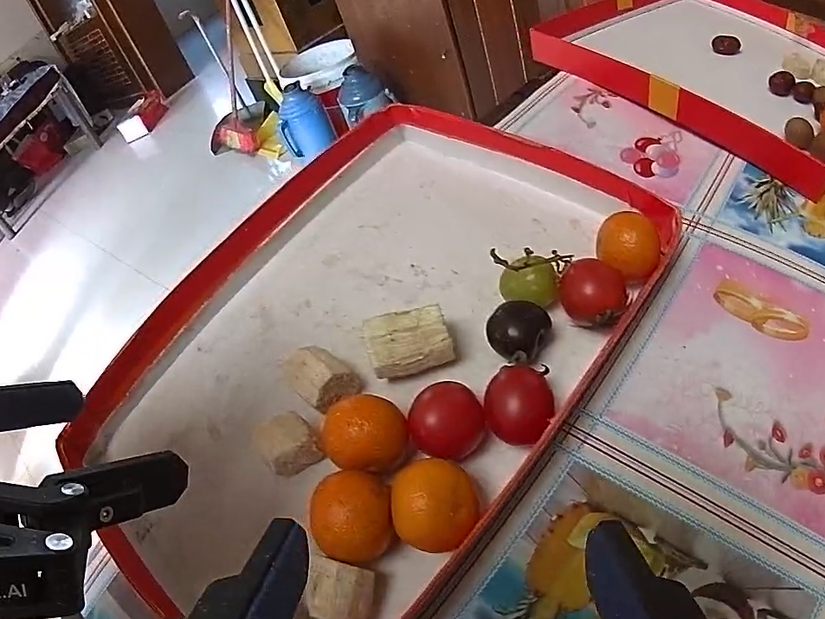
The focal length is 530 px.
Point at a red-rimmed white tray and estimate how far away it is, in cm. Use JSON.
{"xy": [222, 280], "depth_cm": 28.2}
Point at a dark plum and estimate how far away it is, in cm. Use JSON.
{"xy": [518, 332], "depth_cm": 22.6}
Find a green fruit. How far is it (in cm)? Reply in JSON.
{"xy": [527, 280], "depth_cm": 23.8}
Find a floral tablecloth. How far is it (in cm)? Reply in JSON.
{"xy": [820, 357], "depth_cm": 21.2}
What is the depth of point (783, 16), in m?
0.352
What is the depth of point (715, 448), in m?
0.206
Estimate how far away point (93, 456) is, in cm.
25.0
